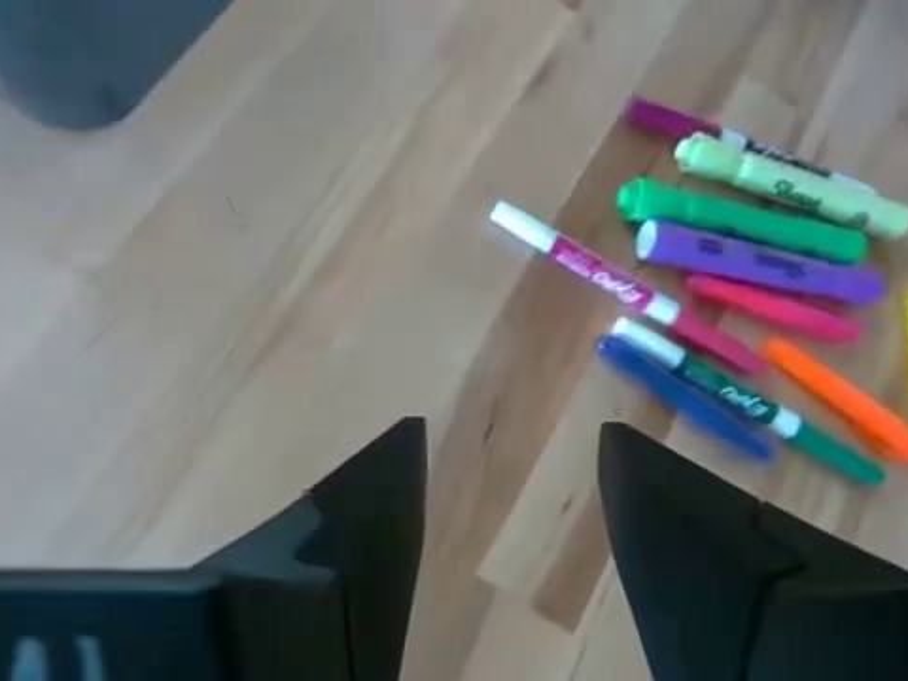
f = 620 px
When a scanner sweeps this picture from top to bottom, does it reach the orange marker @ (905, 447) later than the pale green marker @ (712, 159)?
yes

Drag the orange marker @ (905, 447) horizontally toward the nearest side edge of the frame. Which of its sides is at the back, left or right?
left

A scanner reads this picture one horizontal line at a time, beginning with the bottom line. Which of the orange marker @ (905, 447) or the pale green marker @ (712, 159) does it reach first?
the orange marker

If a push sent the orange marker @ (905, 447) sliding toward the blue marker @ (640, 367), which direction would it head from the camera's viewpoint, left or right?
left

